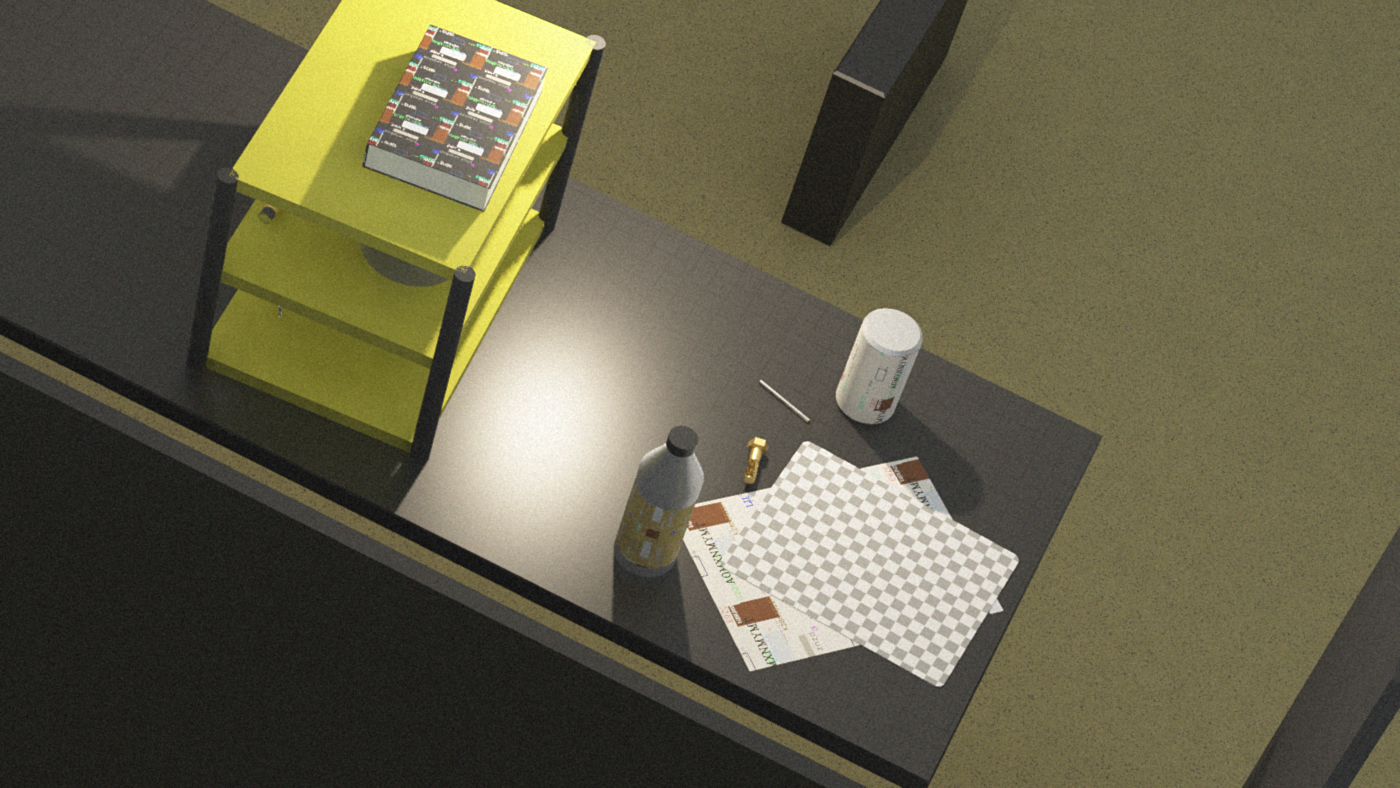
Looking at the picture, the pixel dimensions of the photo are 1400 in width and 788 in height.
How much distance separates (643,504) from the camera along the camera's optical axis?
3.471m

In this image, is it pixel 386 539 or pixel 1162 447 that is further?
pixel 1162 447

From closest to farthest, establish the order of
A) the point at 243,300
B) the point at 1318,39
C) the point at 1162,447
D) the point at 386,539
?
the point at 243,300
the point at 386,539
the point at 1162,447
the point at 1318,39

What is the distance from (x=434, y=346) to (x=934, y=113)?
1813 millimetres

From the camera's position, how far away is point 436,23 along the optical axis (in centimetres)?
358.4

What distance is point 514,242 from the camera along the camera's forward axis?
3781 millimetres

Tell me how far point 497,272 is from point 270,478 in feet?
2.644

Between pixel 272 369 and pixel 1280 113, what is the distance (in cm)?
221.3

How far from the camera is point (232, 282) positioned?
11.456ft

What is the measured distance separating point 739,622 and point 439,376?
1.296ft

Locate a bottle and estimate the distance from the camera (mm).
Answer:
[660, 506], 3461 mm

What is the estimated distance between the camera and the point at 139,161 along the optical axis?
12.336 feet

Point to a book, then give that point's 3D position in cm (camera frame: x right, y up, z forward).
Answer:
(455, 118), at (-24.2, 27.3, 345.4)

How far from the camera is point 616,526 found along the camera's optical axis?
358.1 centimetres

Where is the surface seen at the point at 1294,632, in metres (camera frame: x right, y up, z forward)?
(0.794, -0.319, 4.653)

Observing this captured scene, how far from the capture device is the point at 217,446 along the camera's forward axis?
445.7 centimetres

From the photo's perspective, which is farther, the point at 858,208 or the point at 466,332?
the point at 858,208

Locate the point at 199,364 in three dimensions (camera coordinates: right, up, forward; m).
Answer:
(-0.515, 0.030, 3.583)

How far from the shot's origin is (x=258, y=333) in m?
3.620
